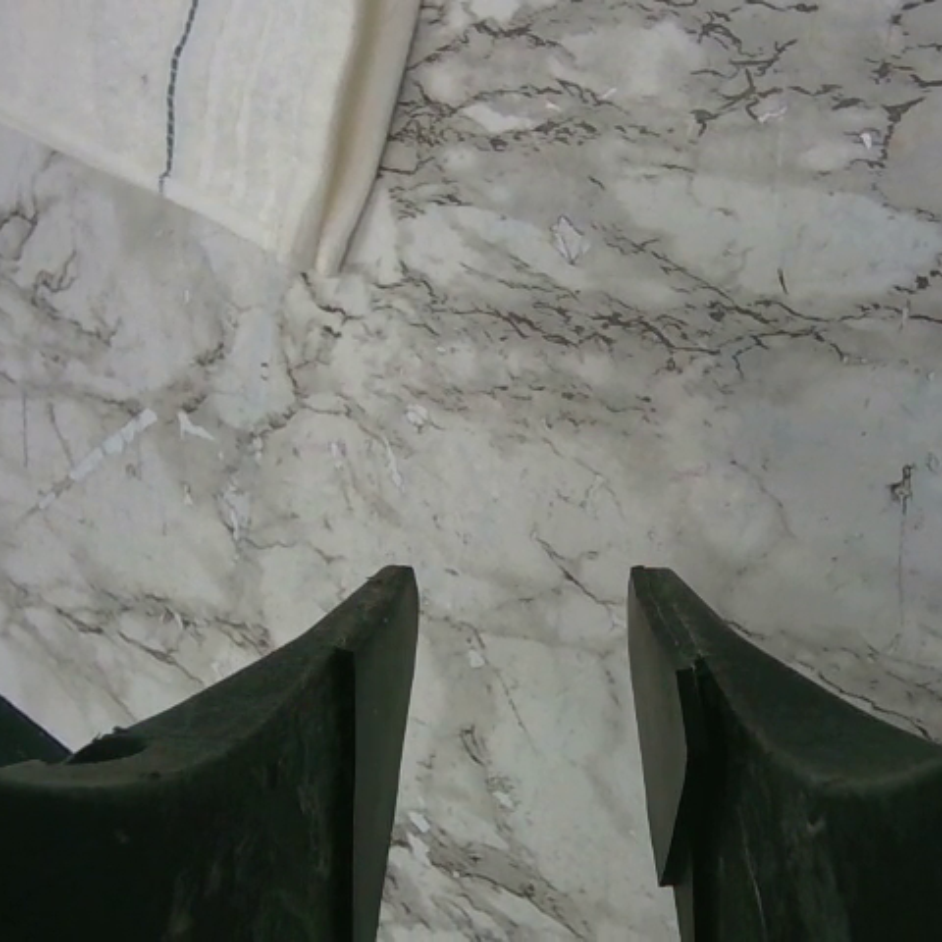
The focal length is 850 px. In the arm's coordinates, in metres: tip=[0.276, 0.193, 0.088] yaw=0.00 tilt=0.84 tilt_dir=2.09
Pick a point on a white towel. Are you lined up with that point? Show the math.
White towel: at (218, 99)
Spot straight below the gripper: (677, 503)
Error right in the picture ~ -0.145 m
Error up in the picture ~ 0.111 m
Picture right, in the arm's axes = (cos(yaw), sin(yaw)) = (cos(0.00), sin(0.00)) = (1.000, 0.000)
Picture up, in the arm's axes = (-sin(yaw), cos(yaw)) = (0.000, 1.000)
Move = error right * picture right + error up * picture up = -0.145 * (1.000, 0.000) + 0.111 * (0.000, 1.000) = (-0.145, 0.111) m
Target = tip + move = (0.276, 0.193) + (-0.145, 0.111) = (0.131, 0.304) m
Length of the move = sqrt((-0.145)**2 + 0.111**2) = 0.183 m
Lined up (within 0.02 m)? 0.183 >= 0.02, so no
